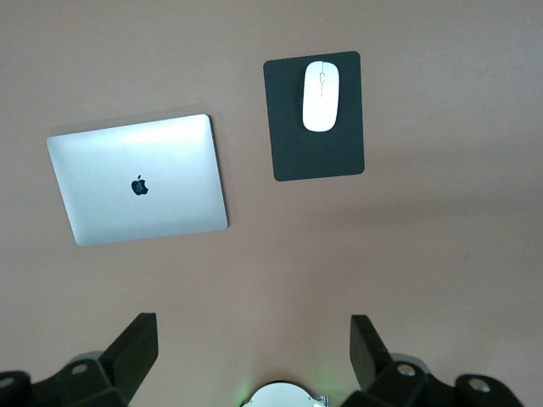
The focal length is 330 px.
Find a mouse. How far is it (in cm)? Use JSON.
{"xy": [321, 82], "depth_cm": 53.5}
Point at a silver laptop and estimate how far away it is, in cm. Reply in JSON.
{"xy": [137, 181], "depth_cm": 60.6}
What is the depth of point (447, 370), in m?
0.69
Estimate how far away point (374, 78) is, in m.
0.56
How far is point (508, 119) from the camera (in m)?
0.57
